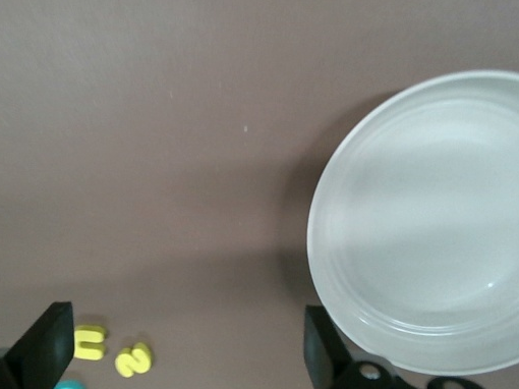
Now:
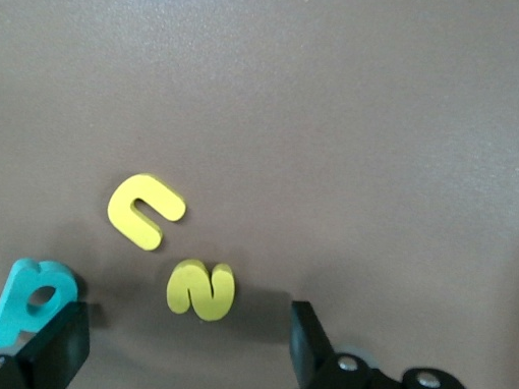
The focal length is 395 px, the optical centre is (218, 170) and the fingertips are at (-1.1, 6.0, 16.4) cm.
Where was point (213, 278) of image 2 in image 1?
[133, 354]
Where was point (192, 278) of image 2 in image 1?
[125, 359]
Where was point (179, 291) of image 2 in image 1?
[123, 368]
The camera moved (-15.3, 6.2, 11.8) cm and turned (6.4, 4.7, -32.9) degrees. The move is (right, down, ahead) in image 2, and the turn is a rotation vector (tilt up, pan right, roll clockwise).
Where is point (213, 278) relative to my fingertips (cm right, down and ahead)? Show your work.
Same point in image 1: (133, 354)
Lens distortion: small
Corrected for the turn = (133, 354) rotated by (-6.4, -4.7, 32.9) degrees = (-13, 322)
Shift in x = -13 - 213 = -226 px
Pixels from centre = -13 - 218 = -231 px
Depth = (focal length × move right - pixels from centre × move ahead) / shift = (395 × (-15.3) - (-231) × 11.8) / (-226) = (-6043.5 - (-2725.8)) / (-226) = -3317.7 / (-226) = 14.7 cm
Right of the camera = (x - centre x) × depth / focal length = (213 - 218) × 14.7 / 395 = -0.2 cm
Down from the camera = (y - centre y) × depth / focal length = (278 - 170) × 14.7 / 395 = 4.0 cm
From the fingertips = (right, down, depth) - fingertips = (-0.2, 4.0, 14.7) - (-1.1, 6.0, 16.4) = (0.9, -2.0, -1.7) cm
If I closed now, would that point be between the fingertips? no
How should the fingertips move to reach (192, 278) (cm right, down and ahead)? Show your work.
Same point in image 1: (125, 359)
Lens distortion: small
Corrected for the turn = (125, 359) rotated by (-6.4, -4.7, 32.9) degrees = (-24, 322)
Shift in x = -24 - 192 = -216 px
Pixels from centre = -24 - 218 = -242 px
Depth = (focal length × move right - pixels from centre × move ahead) / shift = (395 × (-15.3) - (-242) × 11.8) / (-216) = (-6043.5 - (-2855.6)) / (-216) = -3187.9 / (-216) = 14.8 cm
Right of the camera = (x - centre x) × depth / focal length = (192 - 218) × 14.8 / 395 = -1.0 cm
Down from the camera = (y - centre y) × depth / focal length = (278 - 170) × 14.8 / 395 = 4.0 cm
From the fingertips = (right, down, depth) - fingertips = (-1.0, 4.0, 14.8) - (-1.1, 6.0, 16.4) = (0.1, -2.0, -1.6) cm
If I closed now, would that point be between the fingertips? no
